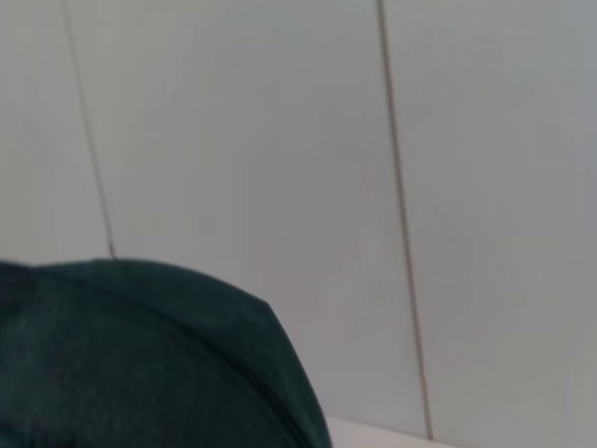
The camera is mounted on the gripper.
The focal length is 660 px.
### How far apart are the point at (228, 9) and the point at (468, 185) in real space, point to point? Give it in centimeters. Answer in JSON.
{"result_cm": 24.3}

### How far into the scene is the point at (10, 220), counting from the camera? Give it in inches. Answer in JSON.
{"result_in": 32.9}

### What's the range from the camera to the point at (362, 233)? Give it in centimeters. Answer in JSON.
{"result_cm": 49.0}

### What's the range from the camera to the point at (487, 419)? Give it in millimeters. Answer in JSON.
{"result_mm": 456}

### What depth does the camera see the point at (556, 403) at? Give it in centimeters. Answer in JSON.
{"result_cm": 42.3}

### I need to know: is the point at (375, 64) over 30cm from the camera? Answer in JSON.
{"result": true}

